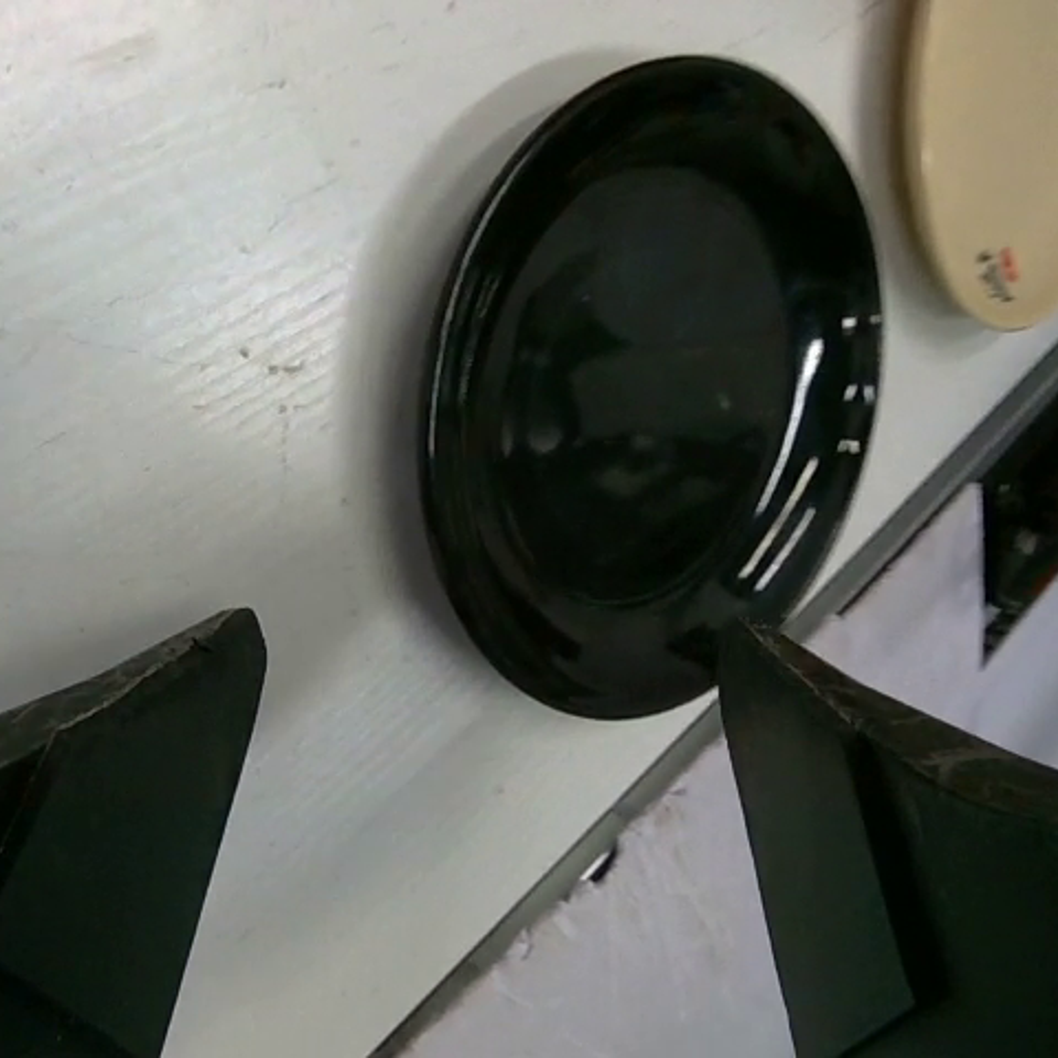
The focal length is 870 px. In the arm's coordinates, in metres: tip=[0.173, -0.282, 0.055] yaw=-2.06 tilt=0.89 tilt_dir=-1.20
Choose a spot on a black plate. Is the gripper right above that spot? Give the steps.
Black plate: pixel (657, 340)
Spot straight below the gripper: (373, 581)
Offset right in the picture ≈ 0.071 m
Offset up in the picture ≈ 0.048 m
Picture right, in the arm's axes = (cos(yaw), sin(yaw)) = (cos(-2.06), sin(-2.06)) = (-0.470, -0.883)
Picture up, in the arm's axes = (-sin(yaw), cos(yaw)) = (0.883, -0.470)
Move = offset right · picture right + offset up · picture up = 0.071 · (-0.470, -0.883) + 0.048 · (0.883, -0.470) = (0.009, -0.085) m
Target = tip + move = (0.173, -0.282) + (0.009, -0.085) = (0.182, -0.367) m
Length of the move = √(0.009² + (-0.085)²) = 0.085 m
Lined up (within 0.02 m)? 0.085 ≥ 0.02, so no
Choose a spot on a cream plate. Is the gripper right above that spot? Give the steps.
Cream plate: pixel (1030, 93)
Spot straight below the gripper: (373, 581)
Offset right in the picture ≈ 0.251 m
Offset up in the picture ≈ 0.127 m
Picture right, in the arm's axes = (cos(yaw), sin(yaw)) = (cos(-2.06), sin(-2.06)) = (-0.470, -0.883)
Picture up, in the arm's axes = (-sin(yaw), cos(yaw)) = (0.883, -0.470)
Move = offset right · picture right + offset up · picture up = 0.251 · (-0.470, -0.883) + 0.127 · (0.883, -0.470) = (-0.006, -0.281) m
Target = tip + move = (0.173, -0.282) + (-0.006, -0.281) = (0.167, -0.563) m
Length of the move = √((-0.006)² + (-0.281)²) = 0.281 m
Lined up (within 0.02 m)? 0.281 ≥ 0.02, so no
